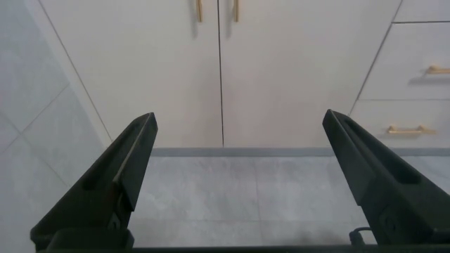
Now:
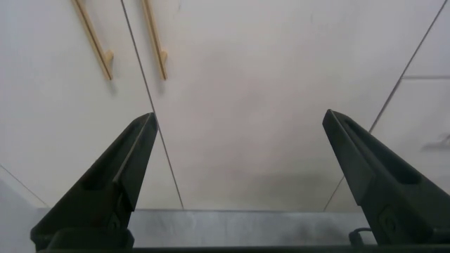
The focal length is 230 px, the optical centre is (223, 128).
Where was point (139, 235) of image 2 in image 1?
[182, 172]
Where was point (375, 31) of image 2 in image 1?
out of view
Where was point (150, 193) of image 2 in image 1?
[201, 125]
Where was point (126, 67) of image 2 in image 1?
[213, 12]
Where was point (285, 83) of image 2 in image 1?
[310, 25]
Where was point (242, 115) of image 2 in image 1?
[280, 50]
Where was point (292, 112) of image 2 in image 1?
[314, 48]
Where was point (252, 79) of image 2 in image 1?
[290, 21]
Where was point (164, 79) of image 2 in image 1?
[236, 21]
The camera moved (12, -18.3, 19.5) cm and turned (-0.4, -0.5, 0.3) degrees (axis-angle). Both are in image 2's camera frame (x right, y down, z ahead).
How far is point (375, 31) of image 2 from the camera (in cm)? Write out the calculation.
In image 1: out of view, so can't triangulate
Estimated depth ≈ 29.1 cm
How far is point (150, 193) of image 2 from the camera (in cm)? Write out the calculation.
In image 1: (201, 125)
Lens distortion: small
With the camera's turn undone = (201, 125) rotated by (0.4, 0.5, -0.3) degrees = (203, 124)
Shift in y = 124 - 193 = -69 px
Pixels from centre = 124 - 128 = -4 px
Depth = (focal length · move down - pixels from centre · move ahead) / shift = (230 · (-18.3) - (-4) · 19.5) / (-69) = (-4209 - (-78)) / (-69) = -4131 / (-69) = 59.9 cm
